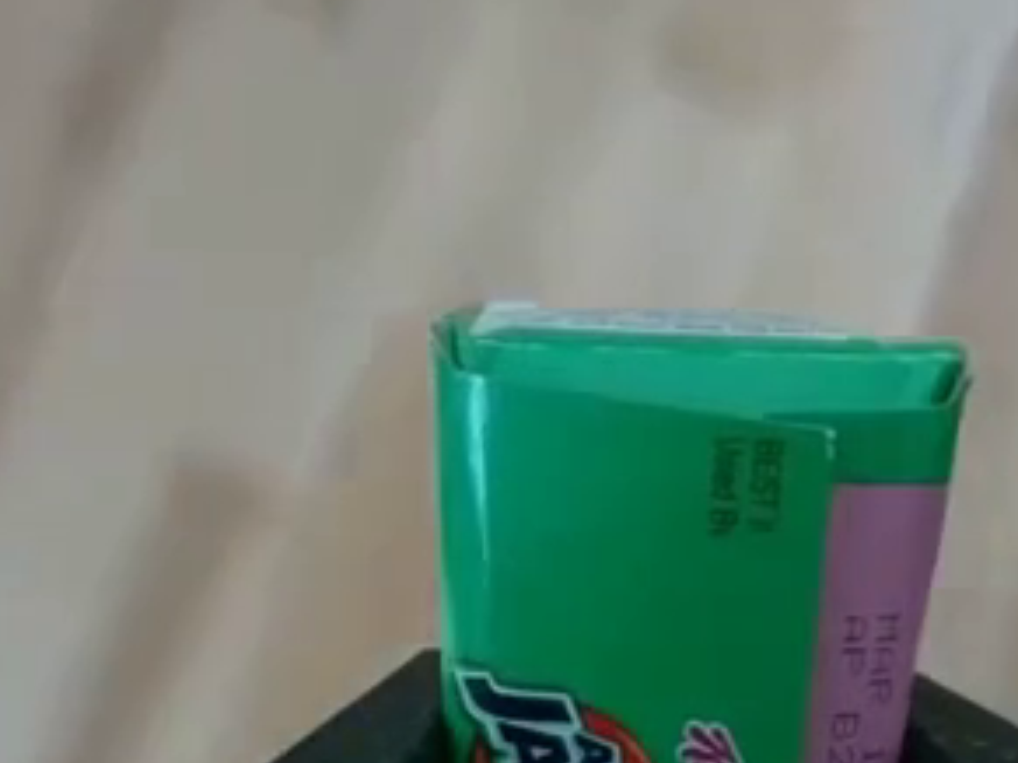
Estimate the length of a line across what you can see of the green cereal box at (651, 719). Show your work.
Physical size ≈ 3.5 cm
Edge pixels: (447, 711), (901, 730)
Size in the image = √((901 - 447)² + (730 - 711)²) = 454 px
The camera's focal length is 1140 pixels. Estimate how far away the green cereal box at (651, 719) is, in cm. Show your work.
Depth = focal length × physical size / size in the image = 1140 × 3.5 / 454 = 8.8 cm
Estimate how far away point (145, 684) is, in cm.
29.6
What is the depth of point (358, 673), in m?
0.29
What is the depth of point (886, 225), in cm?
29.7
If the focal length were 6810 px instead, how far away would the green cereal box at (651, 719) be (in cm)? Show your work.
Depth = focal length × physical size / size in the image = 6810 × 3.5 / 454 = 52.5 cm
